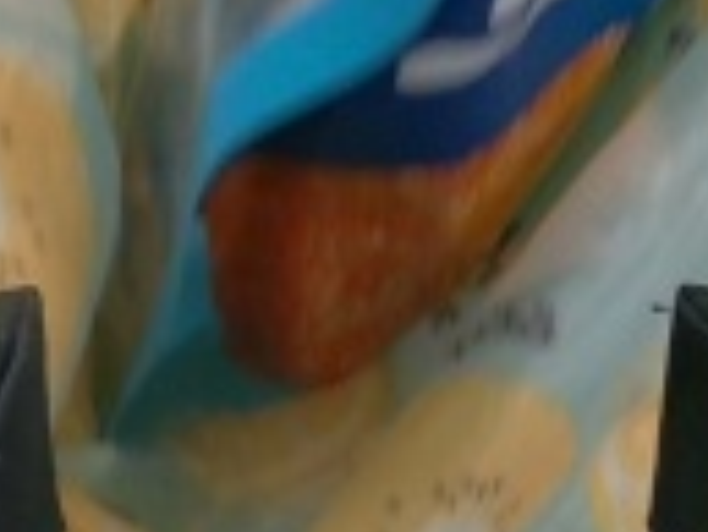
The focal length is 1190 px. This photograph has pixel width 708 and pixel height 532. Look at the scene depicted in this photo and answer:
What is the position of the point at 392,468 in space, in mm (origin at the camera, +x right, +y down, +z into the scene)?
(5, 26, 151)

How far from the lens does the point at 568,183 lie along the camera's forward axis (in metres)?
0.162

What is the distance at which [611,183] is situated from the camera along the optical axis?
0.528 ft

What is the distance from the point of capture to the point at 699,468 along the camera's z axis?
0.096m

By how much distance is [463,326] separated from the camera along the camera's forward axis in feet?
0.518

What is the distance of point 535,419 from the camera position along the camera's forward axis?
0.149m

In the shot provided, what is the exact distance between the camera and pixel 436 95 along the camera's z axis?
0.132 meters

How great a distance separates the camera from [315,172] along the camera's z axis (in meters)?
0.140

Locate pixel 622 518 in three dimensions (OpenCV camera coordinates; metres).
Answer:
(0.033, 0.032, 0.152)

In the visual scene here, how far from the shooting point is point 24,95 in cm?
13.9

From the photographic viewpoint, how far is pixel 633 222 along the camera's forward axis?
0.158 meters
